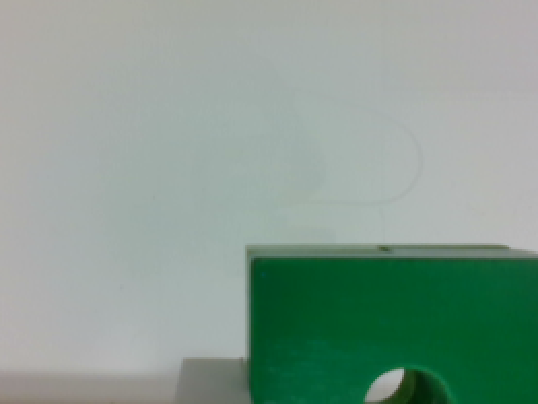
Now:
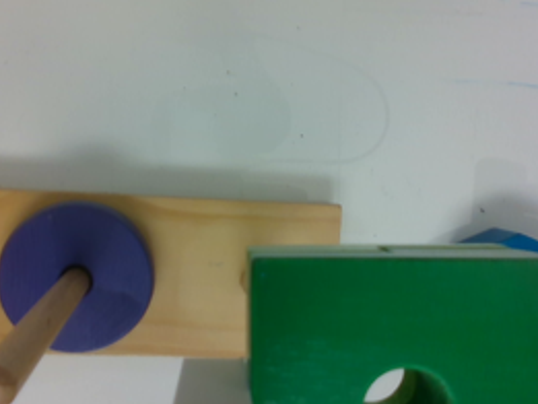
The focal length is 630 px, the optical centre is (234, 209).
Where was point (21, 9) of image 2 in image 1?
[135, 237]
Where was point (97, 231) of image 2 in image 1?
out of view
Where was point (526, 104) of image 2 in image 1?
out of view
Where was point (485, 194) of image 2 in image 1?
out of view
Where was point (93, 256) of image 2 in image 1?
out of view
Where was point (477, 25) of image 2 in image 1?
out of view
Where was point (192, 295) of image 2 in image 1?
out of view
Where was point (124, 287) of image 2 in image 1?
out of view
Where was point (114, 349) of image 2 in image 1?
out of view
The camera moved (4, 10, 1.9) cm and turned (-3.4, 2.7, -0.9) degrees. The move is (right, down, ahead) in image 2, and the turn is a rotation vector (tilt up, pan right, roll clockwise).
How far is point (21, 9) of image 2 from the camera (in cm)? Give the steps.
In image 1: (135, 237)
Lens distortion: small
Corrected for the turn = (135, 237) rotated by (3.4, -2.7, 0.9) degrees = (104, 198)
Disparity in y = 198 - 9 = 189 px
Pixels from centre = 198 - 209 = -11 px
Depth = (focal length × move down - pixels from centre × move ahead) / disparity = (630 × 10 - (-11) × 1.9) / 189 = (6300 - (-20.9)) / 189 = 6320.9 / 189 = 33.4 cm
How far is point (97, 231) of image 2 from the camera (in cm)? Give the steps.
In image 1: out of view, so can't triangulate
Estimated depth ≈ 31.2 cm
